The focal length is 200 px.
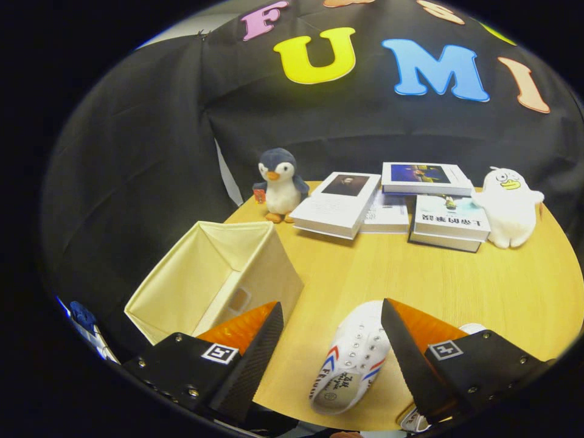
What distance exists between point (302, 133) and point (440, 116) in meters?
0.539

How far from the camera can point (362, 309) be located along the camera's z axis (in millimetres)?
246

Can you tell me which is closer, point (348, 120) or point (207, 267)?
point (207, 267)

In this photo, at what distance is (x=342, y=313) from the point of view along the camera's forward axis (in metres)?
0.307

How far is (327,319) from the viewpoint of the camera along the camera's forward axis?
0.307 m

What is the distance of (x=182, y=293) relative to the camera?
12.89 inches

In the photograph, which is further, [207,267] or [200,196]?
[200,196]

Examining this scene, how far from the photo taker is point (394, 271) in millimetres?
340

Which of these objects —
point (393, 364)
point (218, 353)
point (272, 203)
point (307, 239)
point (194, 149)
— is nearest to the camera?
point (218, 353)

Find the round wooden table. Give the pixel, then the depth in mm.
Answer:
(483,286), 220 mm

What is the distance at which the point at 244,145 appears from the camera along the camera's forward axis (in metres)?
0.918

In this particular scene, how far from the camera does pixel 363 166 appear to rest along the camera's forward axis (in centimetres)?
72.9

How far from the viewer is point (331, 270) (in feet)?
1.307

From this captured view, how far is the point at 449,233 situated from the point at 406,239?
0.106 m

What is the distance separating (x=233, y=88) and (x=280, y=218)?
74.5 cm

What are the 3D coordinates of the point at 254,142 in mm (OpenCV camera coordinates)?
(-193, -414, 885)

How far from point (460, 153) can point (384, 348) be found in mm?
737

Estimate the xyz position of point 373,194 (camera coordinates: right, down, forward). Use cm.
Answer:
(21.7, -7.7, 50.4)
